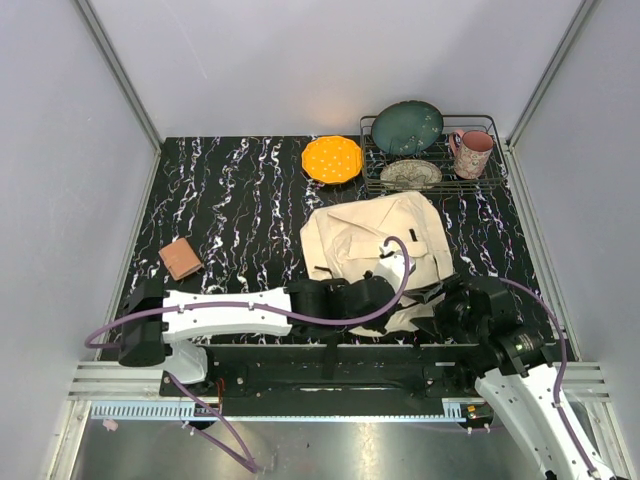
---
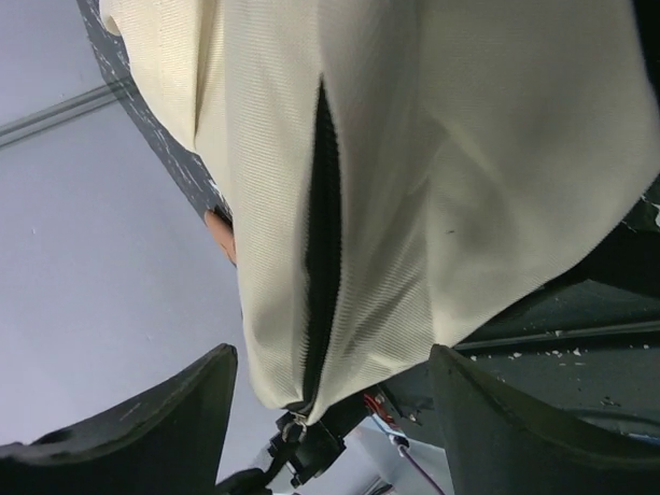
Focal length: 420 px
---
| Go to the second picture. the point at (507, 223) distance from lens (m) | 0.17 |
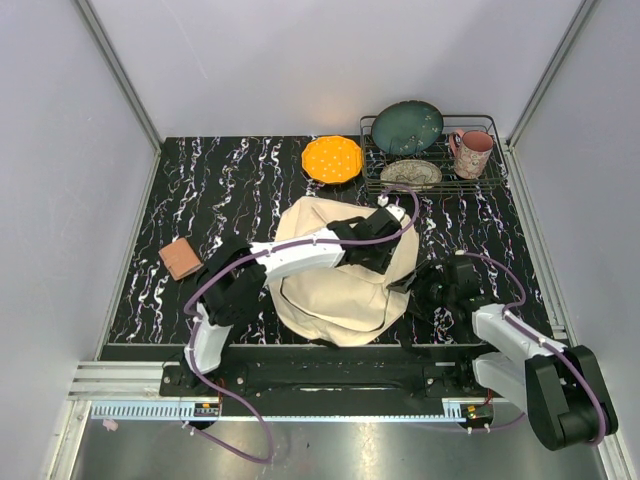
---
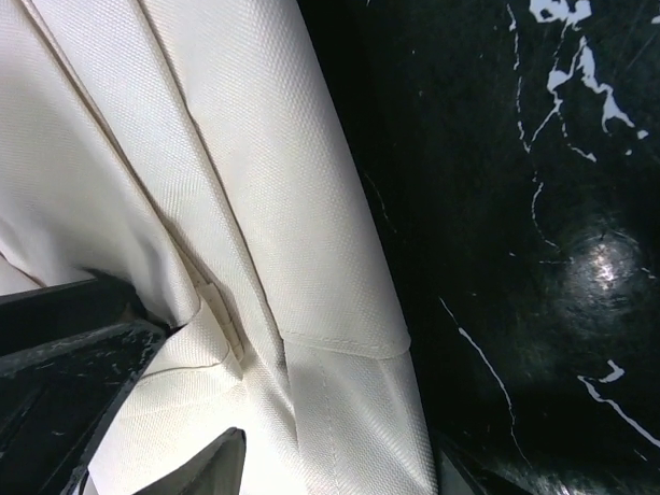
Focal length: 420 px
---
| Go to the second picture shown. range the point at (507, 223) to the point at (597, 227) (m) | 0.04 |
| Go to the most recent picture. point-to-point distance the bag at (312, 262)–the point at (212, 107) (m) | 0.06 |
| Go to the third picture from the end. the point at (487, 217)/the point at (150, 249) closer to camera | point at (487, 217) |
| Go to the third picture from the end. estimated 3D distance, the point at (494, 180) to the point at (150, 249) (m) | 0.81 |
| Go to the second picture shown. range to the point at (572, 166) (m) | 0.16 |
